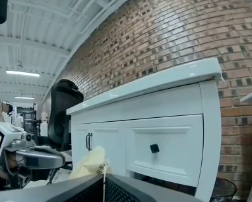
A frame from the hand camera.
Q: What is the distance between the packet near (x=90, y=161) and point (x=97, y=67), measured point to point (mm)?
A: Approx. 1533 mm
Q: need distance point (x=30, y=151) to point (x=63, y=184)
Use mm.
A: Approx. 180 mm
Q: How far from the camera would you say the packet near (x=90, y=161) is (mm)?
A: Approx. 99 mm
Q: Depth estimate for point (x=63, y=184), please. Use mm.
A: Approx. 50 mm
